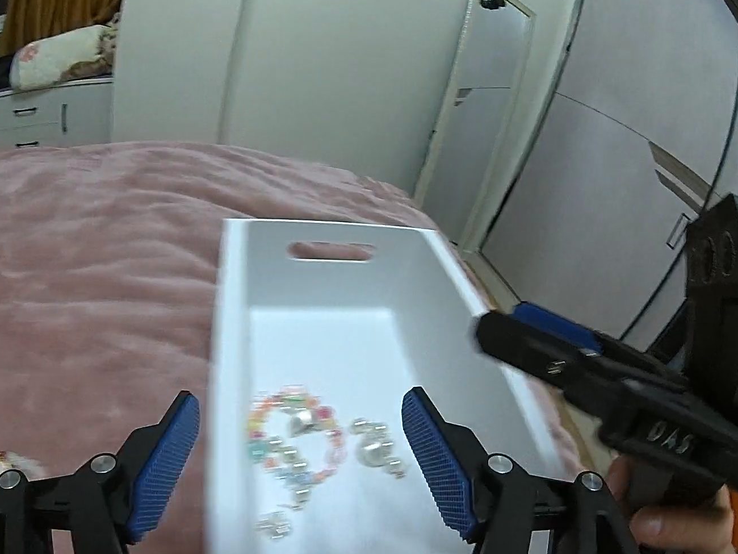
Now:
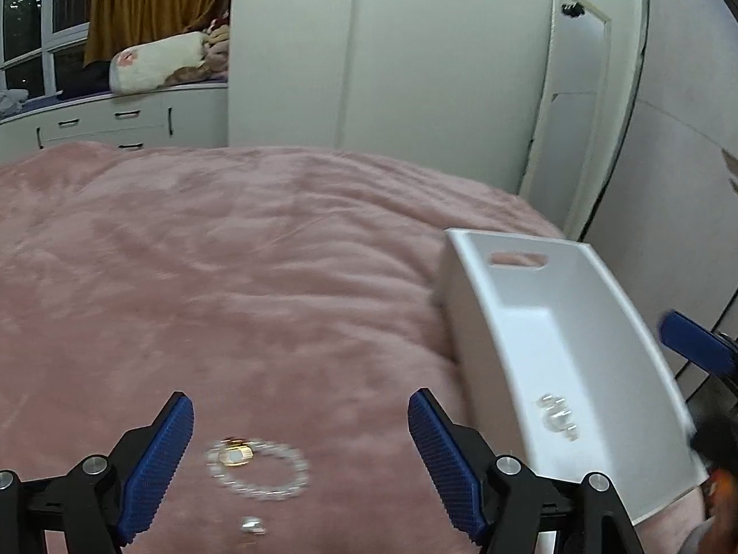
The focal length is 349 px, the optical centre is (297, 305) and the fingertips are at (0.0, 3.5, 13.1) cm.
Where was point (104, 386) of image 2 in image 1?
out of view
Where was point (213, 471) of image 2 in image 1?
out of view
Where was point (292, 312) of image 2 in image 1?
[70, 320]
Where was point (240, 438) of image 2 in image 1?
[1, 450]
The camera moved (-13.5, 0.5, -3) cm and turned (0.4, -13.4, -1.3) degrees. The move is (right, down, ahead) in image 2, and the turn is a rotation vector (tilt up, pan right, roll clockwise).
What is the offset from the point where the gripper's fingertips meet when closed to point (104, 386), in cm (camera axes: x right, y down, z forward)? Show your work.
Match in image 1: out of view, so can't triangulate
Depth ≈ 25.7 cm
Right of the camera ≈ -16.3 cm
Down from the camera ≈ 6.8 cm
From the fingertips = (right, down, depth) − fingertips = (-16.3, 6.8, 25.7) − (0.0, 3.5, 13.1) = (-16.3, 3.3, 12.6) cm
Would closing now pinch that exact spot? no
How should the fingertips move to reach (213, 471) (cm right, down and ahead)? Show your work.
Match in image 1: out of view, so can't triangulate
Depth ≈ 22.5 cm
Right of the camera ≈ -6.0 cm
Down from the camera ≈ 11.9 cm
From the fingertips = (right, down, depth) − fingertips = (-6.0, 11.9, 22.5) − (0.0, 3.5, 13.1) = (-6.0, 8.4, 9.4) cm
Would closing now pinch that exact spot? no
